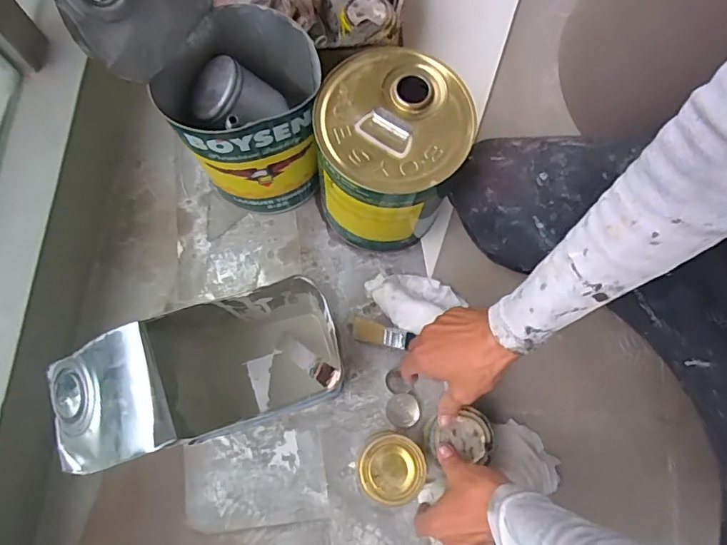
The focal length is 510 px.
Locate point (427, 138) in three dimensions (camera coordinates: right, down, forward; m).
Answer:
(0.064, -0.134, 0.513)

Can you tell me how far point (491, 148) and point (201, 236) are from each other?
1.274ft

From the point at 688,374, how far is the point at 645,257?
111 mm

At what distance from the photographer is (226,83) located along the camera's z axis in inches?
22.29

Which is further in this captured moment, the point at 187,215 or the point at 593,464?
the point at 187,215

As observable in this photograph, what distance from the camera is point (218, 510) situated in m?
0.603

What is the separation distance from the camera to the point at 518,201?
55.3 centimetres

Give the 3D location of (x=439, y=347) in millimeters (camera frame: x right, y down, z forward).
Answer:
(73, 71, 490)

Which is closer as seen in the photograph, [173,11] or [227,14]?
[173,11]

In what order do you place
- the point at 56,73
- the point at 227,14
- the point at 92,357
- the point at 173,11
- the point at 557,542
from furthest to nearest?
the point at 56,73 → the point at 227,14 → the point at 173,11 → the point at 92,357 → the point at 557,542

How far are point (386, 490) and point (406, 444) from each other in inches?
2.04

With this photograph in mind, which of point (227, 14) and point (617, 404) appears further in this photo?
point (617, 404)

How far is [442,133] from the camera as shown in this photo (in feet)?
1.690

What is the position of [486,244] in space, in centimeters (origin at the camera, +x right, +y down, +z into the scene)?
(14.6, -3.3, 61.0)

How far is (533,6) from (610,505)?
71.1 cm

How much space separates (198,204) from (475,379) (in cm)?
44.0

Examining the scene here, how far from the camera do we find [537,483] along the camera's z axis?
604 millimetres

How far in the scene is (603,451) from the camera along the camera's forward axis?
2.036 feet

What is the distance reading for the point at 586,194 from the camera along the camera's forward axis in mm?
490

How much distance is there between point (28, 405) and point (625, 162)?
2.269 feet

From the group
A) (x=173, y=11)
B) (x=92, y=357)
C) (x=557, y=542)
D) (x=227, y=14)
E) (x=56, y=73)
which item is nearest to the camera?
(x=557, y=542)

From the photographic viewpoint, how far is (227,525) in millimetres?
598

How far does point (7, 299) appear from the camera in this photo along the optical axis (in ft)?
1.822
